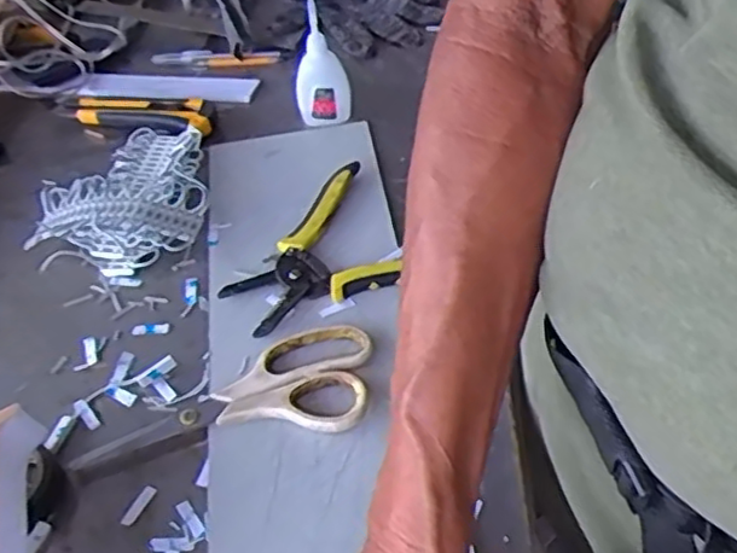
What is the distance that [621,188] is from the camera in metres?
0.271

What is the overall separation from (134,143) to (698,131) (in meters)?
0.507

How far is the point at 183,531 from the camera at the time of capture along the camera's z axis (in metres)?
0.426

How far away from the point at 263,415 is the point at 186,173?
246 mm

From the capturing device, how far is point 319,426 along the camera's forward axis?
451 mm

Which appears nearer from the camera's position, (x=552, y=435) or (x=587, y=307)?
(x=587, y=307)

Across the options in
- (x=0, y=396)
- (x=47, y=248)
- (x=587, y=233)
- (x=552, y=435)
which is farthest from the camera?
(x=47, y=248)

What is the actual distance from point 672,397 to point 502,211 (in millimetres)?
105

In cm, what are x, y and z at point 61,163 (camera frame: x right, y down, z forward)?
(-27.2, -10.0, 67.8)

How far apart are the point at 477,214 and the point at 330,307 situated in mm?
222

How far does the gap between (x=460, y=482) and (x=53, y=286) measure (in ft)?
1.245

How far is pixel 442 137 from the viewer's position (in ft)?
1.081

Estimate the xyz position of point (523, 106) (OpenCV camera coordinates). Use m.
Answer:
(0.066, -0.072, 0.325)

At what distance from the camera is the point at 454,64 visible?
33.2 centimetres

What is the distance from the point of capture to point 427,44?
76.4cm

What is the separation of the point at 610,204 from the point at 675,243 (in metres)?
0.030

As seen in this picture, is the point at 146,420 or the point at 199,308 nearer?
the point at 146,420

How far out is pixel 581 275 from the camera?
29.4cm

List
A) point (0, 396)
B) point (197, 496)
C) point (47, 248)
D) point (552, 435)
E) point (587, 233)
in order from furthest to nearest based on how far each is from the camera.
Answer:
point (47, 248) > point (0, 396) > point (197, 496) > point (552, 435) > point (587, 233)

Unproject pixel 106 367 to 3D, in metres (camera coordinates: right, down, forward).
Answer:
(-0.175, 0.061, 0.512)

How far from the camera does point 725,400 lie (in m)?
0.241

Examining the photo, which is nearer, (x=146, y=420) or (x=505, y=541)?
(x=505, y=541)

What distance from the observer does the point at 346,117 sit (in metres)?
0.676
